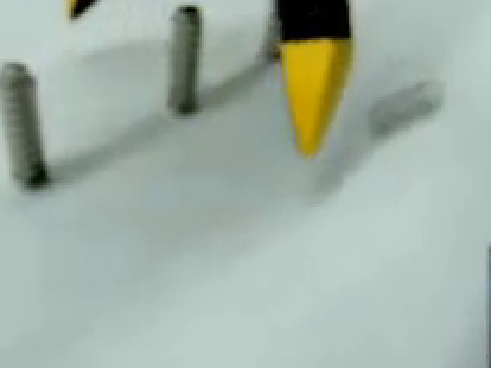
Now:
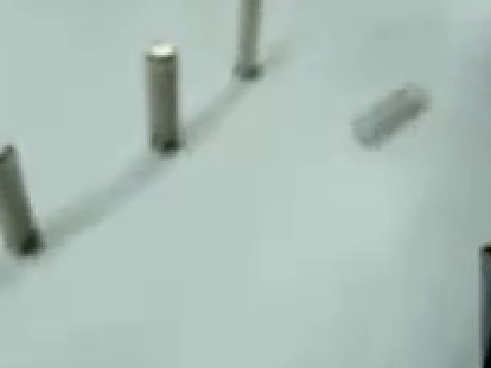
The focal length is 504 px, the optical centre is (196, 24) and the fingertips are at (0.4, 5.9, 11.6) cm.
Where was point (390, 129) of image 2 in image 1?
[408, 121]
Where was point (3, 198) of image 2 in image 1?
[19, 124]
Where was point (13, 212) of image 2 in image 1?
[26, 141]
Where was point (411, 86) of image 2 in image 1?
[433, 83]
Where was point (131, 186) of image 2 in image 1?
[145, 139]
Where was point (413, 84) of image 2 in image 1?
[436, 82]
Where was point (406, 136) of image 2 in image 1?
[423, 129]
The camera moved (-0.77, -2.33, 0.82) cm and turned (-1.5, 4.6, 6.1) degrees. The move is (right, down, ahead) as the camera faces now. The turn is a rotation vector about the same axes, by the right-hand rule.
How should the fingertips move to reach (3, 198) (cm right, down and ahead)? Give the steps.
Match in image 1: (19, 124)
Lens distortion: too large to triangulate
Depth by eye ≈ 17.0 cm
Right of the camera ≈ -7.2 cm
Down from the camera ≈ 6.5 cm
Offset = (right, down, depth) − fingertips = (-7.2, 6.5, 17.0) − (0.4, 5.9, 11.6) = (-7.6, 0.6, 5.4) cm
Would the fingertips close on that exact spot? no
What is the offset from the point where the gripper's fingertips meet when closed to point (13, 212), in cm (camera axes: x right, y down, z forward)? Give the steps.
Match in image 1: (26, 141)
Lens distortion: too large to triangulate
Depth by eye ≈ 17.5 cm
Right of the camera ≈ -7.0 cm
Down from the camera ≈ 7.2 cm
Offset = (right, down, depth) − fingertips = (-7.0, 7.2, 17.5) − (0.4, 5.9, 11.6) = (-7.4, 1.3, 5.9) cm
Would the fingertips close on that exact spot? no
